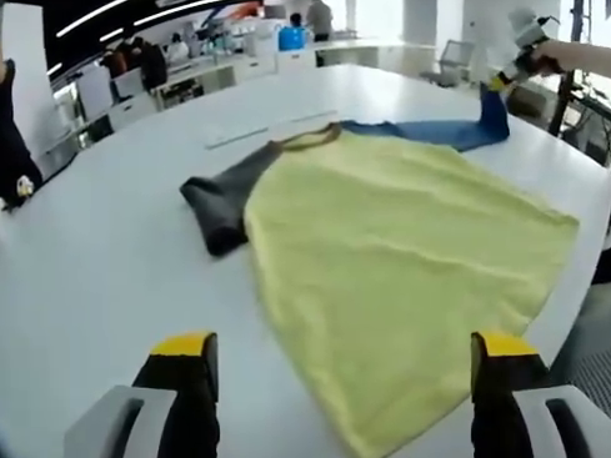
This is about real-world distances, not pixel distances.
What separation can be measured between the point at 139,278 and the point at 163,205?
140mm

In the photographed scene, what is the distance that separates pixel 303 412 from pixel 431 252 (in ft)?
0.604

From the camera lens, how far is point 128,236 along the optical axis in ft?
1.062

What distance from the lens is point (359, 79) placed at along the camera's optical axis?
80.0cm

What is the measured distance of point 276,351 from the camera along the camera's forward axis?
0.191 metres

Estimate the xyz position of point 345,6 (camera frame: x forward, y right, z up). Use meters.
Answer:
(4.087, 0.647, 4.687)

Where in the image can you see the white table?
(80, 278)

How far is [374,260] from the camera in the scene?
0.240 meters

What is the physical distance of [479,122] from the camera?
437 millimetres

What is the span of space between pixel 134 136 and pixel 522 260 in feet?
3.245

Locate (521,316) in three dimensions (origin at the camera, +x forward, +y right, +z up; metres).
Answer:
(0.165, 0.185, -0.079)

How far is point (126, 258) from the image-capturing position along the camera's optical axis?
0.955ft

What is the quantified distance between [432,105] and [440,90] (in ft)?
0.667

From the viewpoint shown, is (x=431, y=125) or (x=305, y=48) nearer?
(x=431, y=125)

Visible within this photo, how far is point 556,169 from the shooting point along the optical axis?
31.5 cm

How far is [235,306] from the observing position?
0.227 meters

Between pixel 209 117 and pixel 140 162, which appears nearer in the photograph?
pixel 140 162

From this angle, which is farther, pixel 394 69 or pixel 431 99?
pixel 394 69
